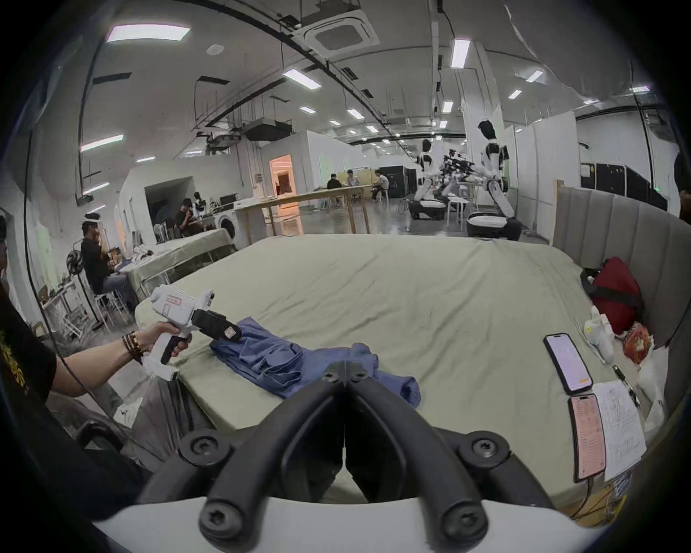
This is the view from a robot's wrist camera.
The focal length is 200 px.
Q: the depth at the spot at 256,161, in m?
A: approximately 6.864 meters
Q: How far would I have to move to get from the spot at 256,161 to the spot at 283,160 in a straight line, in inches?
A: approximately 47.7 inches
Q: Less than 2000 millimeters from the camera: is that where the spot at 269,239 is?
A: yes
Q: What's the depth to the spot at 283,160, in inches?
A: approximately 270.9 inches
